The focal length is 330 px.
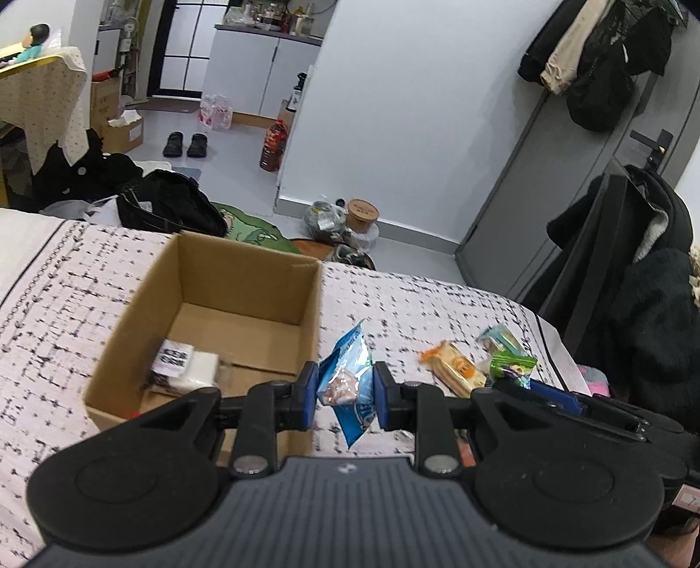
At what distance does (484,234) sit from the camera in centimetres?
141.6

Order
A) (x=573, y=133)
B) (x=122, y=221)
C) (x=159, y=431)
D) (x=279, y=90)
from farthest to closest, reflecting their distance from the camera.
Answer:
(x=279, y=90) → (x=573, y=133) → (x=122, y=221) → (x=159, y=431)

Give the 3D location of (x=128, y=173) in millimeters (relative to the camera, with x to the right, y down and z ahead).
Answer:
(-938, -510, 1107)

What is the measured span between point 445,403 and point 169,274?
29.1 cm

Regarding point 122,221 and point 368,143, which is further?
point 368,143

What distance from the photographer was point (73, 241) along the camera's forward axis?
0.341 metres

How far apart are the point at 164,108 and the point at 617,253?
9.743 ft

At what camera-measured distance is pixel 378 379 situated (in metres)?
0.126

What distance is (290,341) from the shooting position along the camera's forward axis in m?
0.351

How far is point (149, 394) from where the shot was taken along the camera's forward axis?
24.9cm

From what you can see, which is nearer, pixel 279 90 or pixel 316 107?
pixel 316 107

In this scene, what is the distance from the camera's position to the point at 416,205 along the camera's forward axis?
1443 mm

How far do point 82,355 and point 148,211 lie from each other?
0.699m

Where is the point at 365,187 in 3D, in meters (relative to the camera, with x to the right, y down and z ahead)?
(0.084, -0.455, 1.377)

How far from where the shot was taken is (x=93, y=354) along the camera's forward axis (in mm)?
258

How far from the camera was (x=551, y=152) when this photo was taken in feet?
3.339

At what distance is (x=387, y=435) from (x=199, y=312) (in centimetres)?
24.3

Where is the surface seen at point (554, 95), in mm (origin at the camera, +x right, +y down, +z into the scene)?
(881, -832, 978)

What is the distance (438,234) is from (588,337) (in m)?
1.197

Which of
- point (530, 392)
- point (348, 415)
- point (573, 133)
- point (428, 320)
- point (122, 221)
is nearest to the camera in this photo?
point (348, 415)

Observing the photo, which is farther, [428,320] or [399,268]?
[399,268]

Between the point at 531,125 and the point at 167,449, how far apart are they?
5.174 ft

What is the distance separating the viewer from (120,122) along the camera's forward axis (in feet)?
4.211
